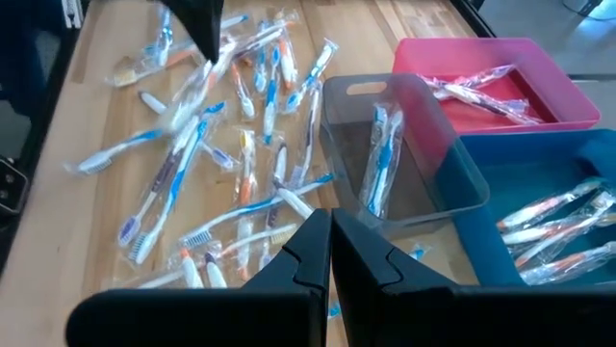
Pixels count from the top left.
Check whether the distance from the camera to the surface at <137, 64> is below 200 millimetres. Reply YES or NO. NO
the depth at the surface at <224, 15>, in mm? ~550 millimetres
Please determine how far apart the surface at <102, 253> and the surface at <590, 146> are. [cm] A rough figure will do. ~63 centimetres
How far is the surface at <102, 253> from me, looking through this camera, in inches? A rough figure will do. ~12 inches
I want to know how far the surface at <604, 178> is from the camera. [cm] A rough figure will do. ~43 centimetres
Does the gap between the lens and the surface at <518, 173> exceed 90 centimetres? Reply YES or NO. NO
